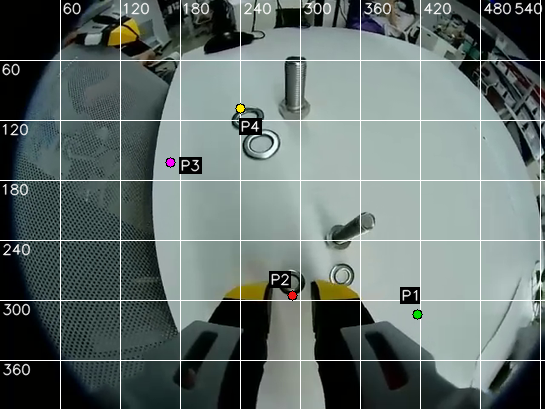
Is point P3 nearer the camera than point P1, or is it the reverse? point P1
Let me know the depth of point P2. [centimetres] 12.5cm
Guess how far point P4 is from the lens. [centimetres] 19.0cm
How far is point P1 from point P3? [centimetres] 30.1cm
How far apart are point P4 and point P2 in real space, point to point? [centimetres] 20.4cm
